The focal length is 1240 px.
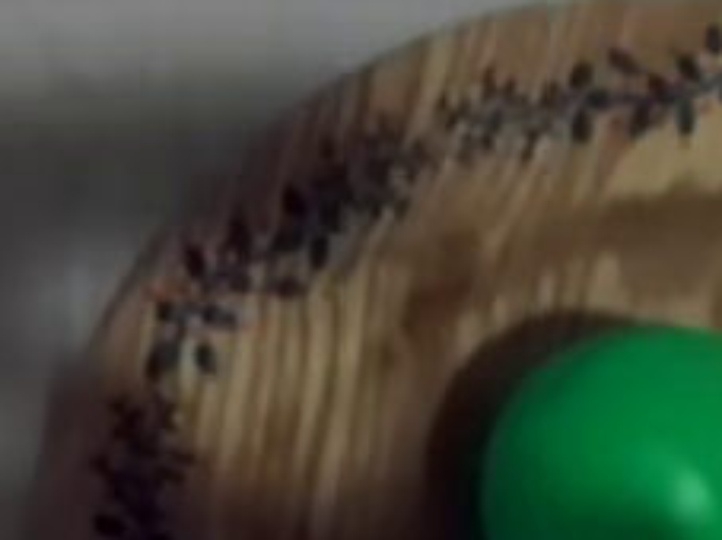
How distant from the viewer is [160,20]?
0.804ft

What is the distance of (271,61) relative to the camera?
24.4 cm

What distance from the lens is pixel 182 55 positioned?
0.802ft

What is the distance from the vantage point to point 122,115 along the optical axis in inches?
9.59

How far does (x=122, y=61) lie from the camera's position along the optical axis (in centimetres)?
24.5

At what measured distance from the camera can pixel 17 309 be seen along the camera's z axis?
24.1 cm
